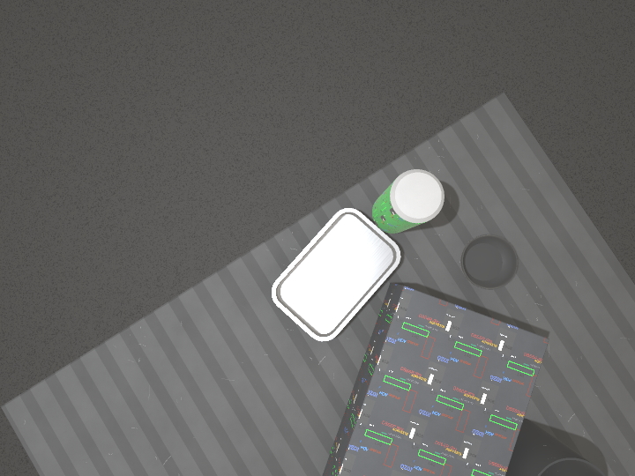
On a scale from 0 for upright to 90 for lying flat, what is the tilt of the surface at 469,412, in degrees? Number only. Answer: 90
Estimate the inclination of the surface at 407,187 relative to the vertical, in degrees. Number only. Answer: 90
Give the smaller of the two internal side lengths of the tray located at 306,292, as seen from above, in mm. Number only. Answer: 89
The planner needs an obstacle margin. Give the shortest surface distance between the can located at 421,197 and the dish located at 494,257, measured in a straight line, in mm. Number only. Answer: 71
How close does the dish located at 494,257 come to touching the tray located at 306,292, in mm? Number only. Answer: 77
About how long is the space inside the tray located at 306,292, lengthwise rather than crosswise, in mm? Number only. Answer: 143
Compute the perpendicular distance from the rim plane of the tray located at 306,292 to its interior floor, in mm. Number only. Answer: 22
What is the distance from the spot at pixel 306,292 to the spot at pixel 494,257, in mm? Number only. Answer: 244
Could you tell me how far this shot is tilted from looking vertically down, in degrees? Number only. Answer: 4
